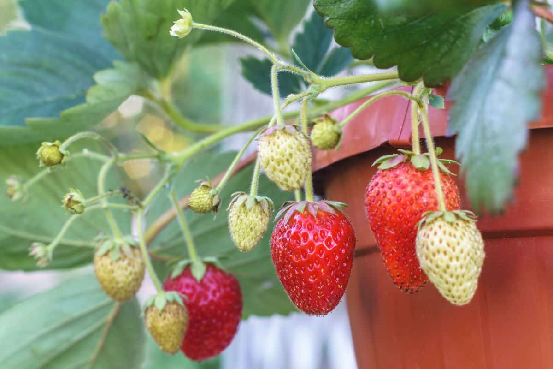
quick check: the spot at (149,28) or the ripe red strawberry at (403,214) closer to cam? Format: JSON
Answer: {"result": "ripe red strawberry at (403,214)"}
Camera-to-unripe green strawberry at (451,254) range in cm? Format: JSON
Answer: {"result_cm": 24}
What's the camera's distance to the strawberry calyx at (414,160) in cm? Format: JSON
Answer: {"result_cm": 27}
